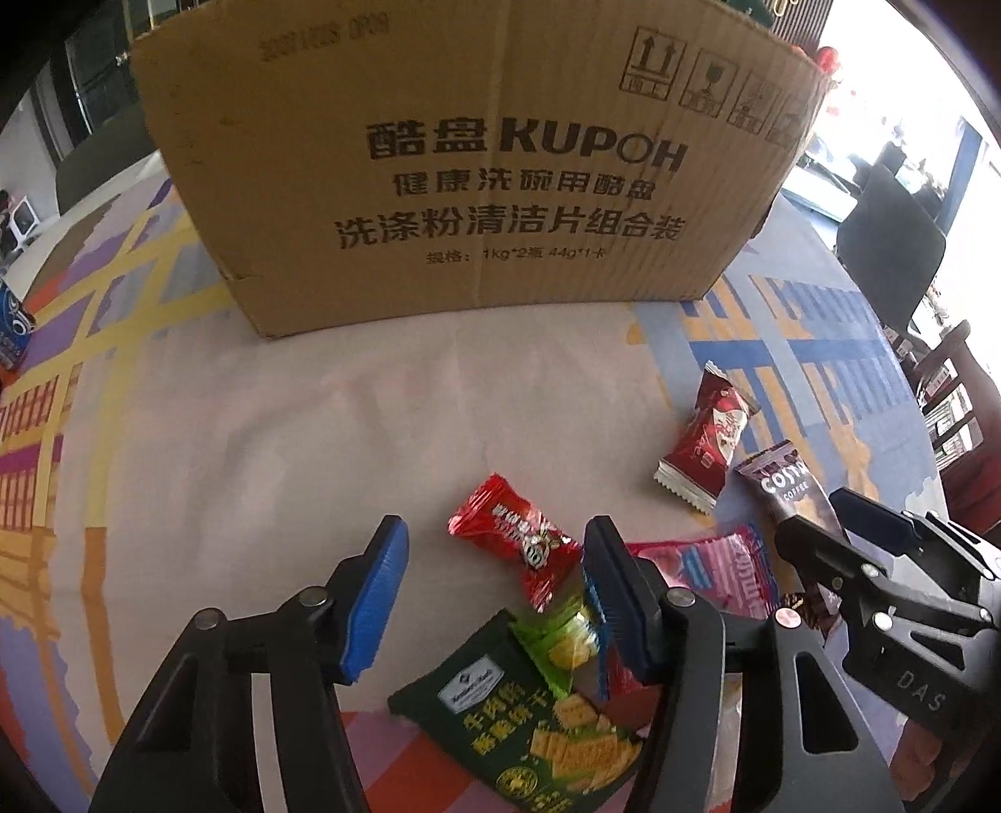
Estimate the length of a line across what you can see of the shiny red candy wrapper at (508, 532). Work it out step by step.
True span ≈ 4.2 cm
Opposite edges: (469, 497), (563, 581)
Span in the image = √((563 − 469)² + (581 − 497)²) = 126 px
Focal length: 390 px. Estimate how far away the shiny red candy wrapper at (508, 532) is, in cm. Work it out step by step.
Depth = focal length × true span / span in the image = 390 × 4.2 / 126 = 13.0 cm
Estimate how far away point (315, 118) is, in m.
0.07
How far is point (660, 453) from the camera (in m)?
0.15
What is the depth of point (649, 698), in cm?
10.5
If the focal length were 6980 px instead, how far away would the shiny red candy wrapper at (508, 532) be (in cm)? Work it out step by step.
Depth = focal length × true span / span in the image = 6980 × 4.2 / 126 = 232.7 cm
